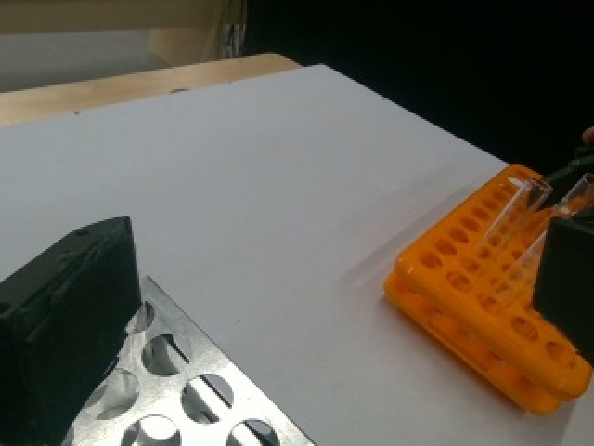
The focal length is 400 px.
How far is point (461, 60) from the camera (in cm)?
109.7
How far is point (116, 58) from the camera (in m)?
2.047
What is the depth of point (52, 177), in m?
0.320
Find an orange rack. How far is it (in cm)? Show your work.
Location: (461, 279)
Endpoints: (447, 216), (585, 386)
Apparent size = sqrt((585 - 447)**2 + (386 - 216)**2) = 219 px
Physical size ~ 13.6 cm
Depth = focal length * physical size / apparent size = 400 * 13.6 / 219 = 24.8 cm
